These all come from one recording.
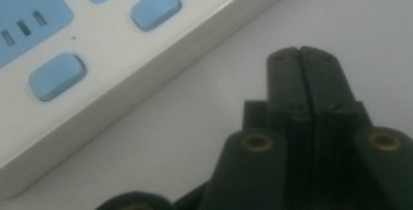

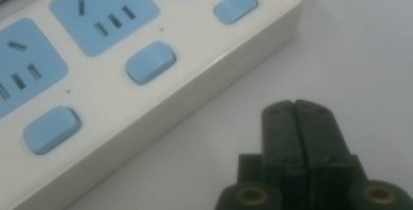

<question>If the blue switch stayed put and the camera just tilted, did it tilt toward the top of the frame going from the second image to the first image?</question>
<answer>No.</answer>
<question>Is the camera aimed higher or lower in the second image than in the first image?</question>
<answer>Higher.</answer>
